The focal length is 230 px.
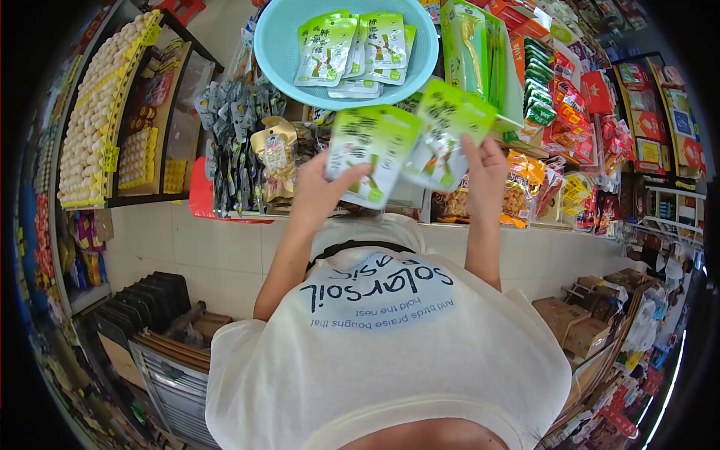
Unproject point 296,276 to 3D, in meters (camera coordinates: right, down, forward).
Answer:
(-0.107, 0.062, 0.329)

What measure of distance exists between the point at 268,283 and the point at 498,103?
0.56 meters

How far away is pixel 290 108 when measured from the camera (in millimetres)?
516

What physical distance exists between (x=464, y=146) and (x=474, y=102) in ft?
0.21

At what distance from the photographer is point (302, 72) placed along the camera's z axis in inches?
13.88

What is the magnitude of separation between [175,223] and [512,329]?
79.22 inches

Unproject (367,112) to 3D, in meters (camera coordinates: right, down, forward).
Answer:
(-0.001, -0.144, 0.248)

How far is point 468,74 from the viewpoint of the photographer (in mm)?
327

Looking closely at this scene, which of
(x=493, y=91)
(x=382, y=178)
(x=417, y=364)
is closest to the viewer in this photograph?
(x=417, y=364)

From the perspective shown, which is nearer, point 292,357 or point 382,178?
point 292,357

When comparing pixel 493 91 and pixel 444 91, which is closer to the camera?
pixel 444 91

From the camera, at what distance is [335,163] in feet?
0.98

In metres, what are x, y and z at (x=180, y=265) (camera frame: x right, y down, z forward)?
(-1.489, 0.247, 1.372)

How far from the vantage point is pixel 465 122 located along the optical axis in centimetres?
26.7

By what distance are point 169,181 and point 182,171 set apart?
14.1 centimetres

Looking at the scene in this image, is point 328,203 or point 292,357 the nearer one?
point 292,357

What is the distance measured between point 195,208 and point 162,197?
321 mm

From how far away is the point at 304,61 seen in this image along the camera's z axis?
0.34 meters

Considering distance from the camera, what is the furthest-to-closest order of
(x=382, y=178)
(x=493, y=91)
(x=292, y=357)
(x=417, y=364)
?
(x=493, y=91) → (x=382, y=178) → (x=292, y=357) → (x=417, y=364)

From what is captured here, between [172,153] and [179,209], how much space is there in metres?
0.52

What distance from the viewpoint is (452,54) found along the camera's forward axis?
0.32 m

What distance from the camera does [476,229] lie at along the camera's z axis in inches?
12.24

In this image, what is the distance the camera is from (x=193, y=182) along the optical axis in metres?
0.87
